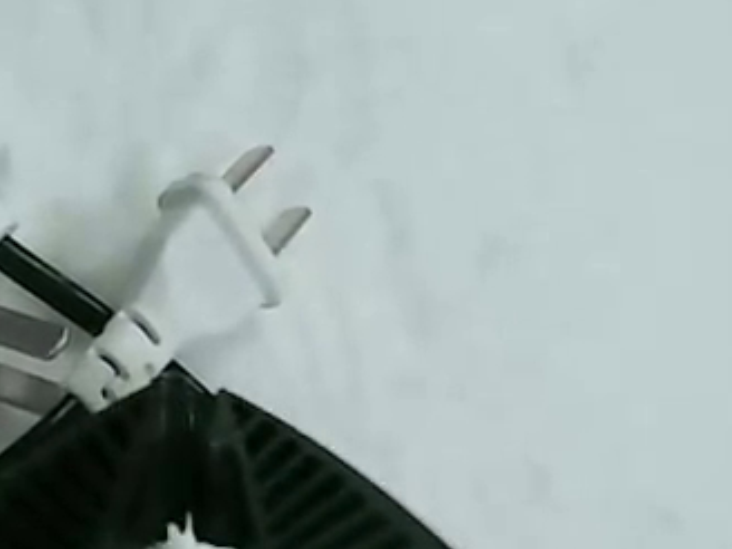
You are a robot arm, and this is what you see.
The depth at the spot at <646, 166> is 0.183 m.
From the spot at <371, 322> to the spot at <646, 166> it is 0.057 m.
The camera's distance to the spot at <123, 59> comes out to 0.167 m.
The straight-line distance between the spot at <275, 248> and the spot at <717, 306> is 0.077 m.
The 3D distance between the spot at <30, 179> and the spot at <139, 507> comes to 0.070 m.
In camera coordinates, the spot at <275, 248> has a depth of 0.162 m.
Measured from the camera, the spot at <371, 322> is 0.167 m away.
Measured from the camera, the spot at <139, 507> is 0.113 m away.
